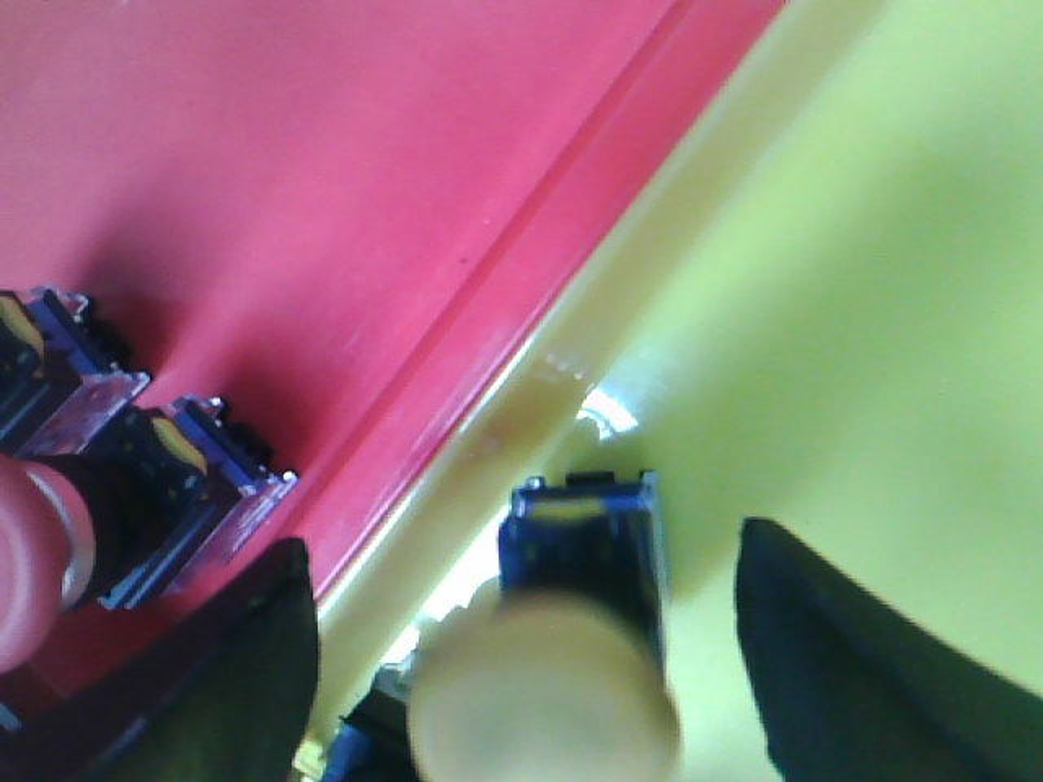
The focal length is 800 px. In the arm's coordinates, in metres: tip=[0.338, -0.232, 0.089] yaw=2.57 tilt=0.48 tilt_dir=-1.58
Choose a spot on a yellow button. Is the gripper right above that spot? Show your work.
Yellow button: pixel (546, 702)
Going straight down, the gripper lands at: (532, 590)
Offset right in the picture ≈ 0.004 m
Offset up in the picture ≈ -0.012 m
Picture right, in the arm's axes = (cos(yaw), sin(yaw)) = (cos(2.57), sin(2.57)) = (-0.841, 0.541)
Picture up, in the arm's axes = (-sin(yaw), cos(yaw)) = (-0.541, -0.841)
Move = offset right × picture right + offset up × picture up = 0.004 × (-0.841, 0.541) + (-0.012) × (-0.541, -0.841) = (0.003, 0.012) m
New position = tip + move = (0.338, -0.232) + (0.003, 0.012) = (0.341, -0.220) m
Length of the move = √(0.003² + 0.012²) = 0.012 m
Lined up (within 0.02 m)? 0.012 < 0.02, so yes
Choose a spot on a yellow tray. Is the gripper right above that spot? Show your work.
Yellow tray: pixel (848, 294)
Going straight down, the gripper lands at: (532, 590)
Offset right in the picture ≈ 0.052 m
Offset up in the picture ≈ 0.048 m
Picture right, in the arm's axes = (cos(yaw), sin(yaw)) = (cos(2.57), sin(2.57)) = (-0.841, 0.541)
Picture up, in the arm's axes = (-sin(yaw), cos(yaw)) = (-0.541, -0.841)
Move = offset right × picture right + offset up × picture up = 0.052 × (-0.841, 0.541) + 0.048 × (-0.541, -0.841) = (-0.070, -0.012) m
New position = tip + move = (0.338, -0.232) + (-0.070, -0.012) = (0.268, -0.244) m
Length of the move = √((-0.070)² + (-0.012)²) = 0.071 m
Lined up (within 0.02 m)? 0.071 ≥ 0.02, so no
